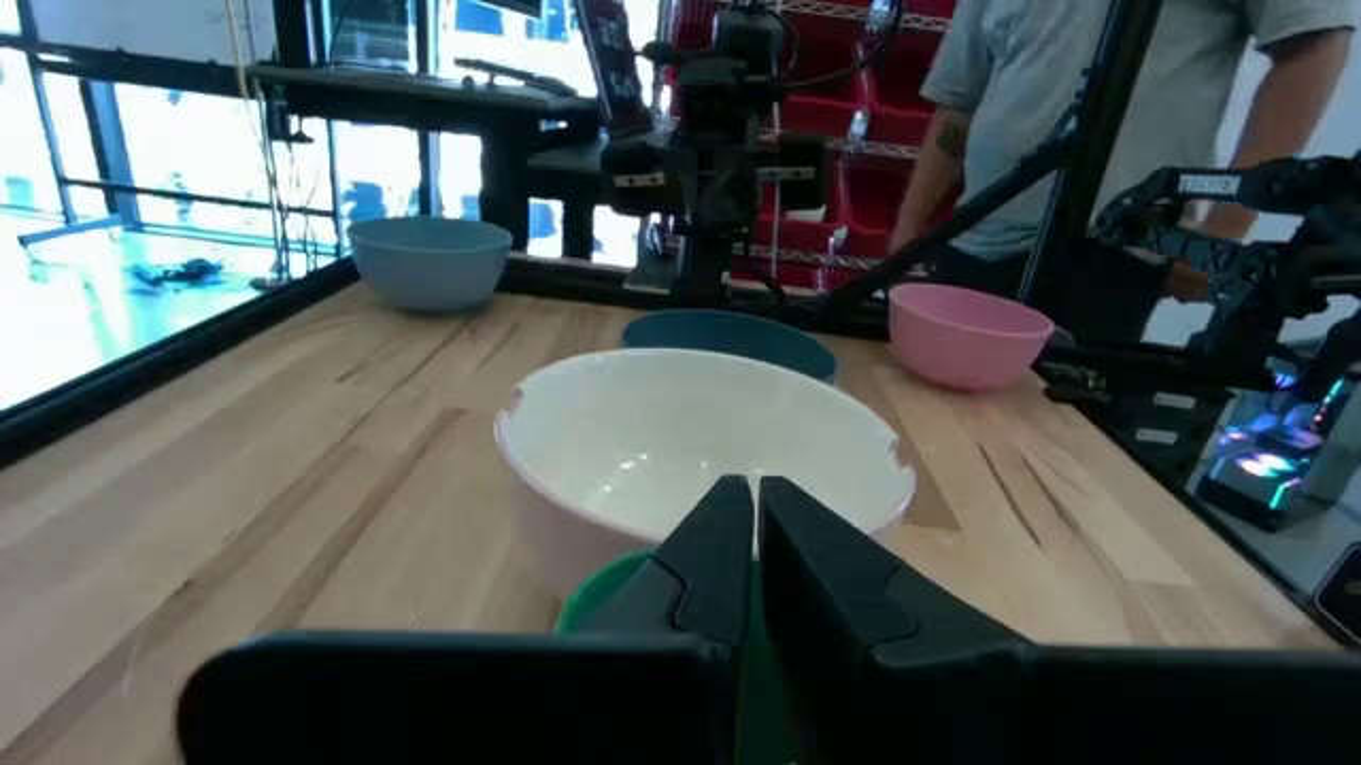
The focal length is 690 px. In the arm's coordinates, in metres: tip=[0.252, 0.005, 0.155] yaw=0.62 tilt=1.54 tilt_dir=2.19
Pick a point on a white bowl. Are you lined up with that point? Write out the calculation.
White bowl: pixel (630, 423)
Where the gripper would land if lowered straight down: below the image
Gap right in the image ≈ -0.032 m
Gap up in the image ≈ 0.244 m
Image right, in the arm's axes = (cos(yaw), sin(yaw)) = (cos(0.62), sin(0.62)) = (0.814, 0.581)
Image up, in the arm's axes = (-sin(yaw), cos(yaw)) = (-0.581, 0.814)
Move = gap right × image right + gap up × image up = -0.032 × (0.814, 0.581) + 0.244 × (-0.581, 0.814) = (-0.168, 0.180) m
Goal = tip + move = (0.252, 0.005) + (-0.168, 0.180) = (0.084, 0.185) m
Distance to move = √((-0.168)² + 0.180²) = 0.246 m
Lined up (within 0.02 m)? 0.246 ≥ 0.02, so no
